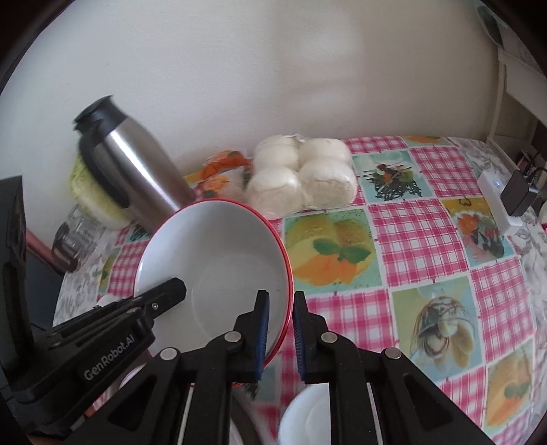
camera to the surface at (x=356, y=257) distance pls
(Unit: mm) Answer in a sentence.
The distance from the camera to the surface at (x=356, y=257) is 240 millimeters.
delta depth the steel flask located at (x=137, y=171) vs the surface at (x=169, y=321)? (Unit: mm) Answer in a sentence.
The front-to-back separation from the surface at (x=169, y=321) back to the steel flask located at (x=137, y=171) is 118 millimeters.
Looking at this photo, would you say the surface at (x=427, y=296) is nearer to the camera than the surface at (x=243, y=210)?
No
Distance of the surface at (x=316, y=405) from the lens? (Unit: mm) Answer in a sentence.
The camera sees the surface at (x=316, y=405) at a depth of 141 millimeters.
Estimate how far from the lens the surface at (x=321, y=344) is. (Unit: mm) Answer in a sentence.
In this image, the depth of the surface at (x=321, y=344) is roughly 74 millimeters.
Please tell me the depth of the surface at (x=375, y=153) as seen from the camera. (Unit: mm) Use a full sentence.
The distance from the camera to the surface at (x=375, y=153) comes out to 330 millimeters.
